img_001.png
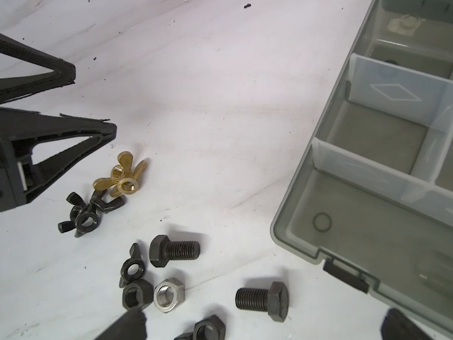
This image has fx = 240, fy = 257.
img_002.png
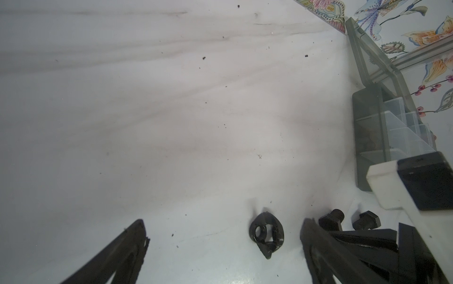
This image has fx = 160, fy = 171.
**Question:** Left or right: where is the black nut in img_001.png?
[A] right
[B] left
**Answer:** [B] left

